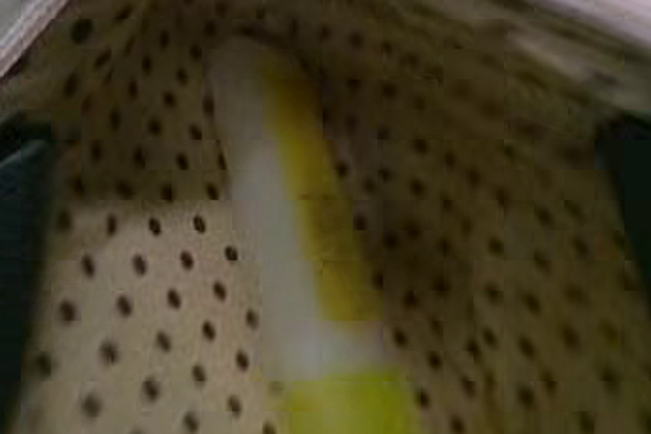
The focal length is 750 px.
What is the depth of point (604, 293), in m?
0.10
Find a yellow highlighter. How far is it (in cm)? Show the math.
Position in the image: (319, 319)
Endpoints: (263, 320), (373, 296)
Apparent size = √((373 - 263)² + (320 - 296)²) = 113 px
Actual size ≈ 2.0 cm
Depth = focal length · actual size / apparent size = 750 · 2.0 / 113 = 13.3 cm
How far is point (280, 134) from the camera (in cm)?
13.8
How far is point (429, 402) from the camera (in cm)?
12.9
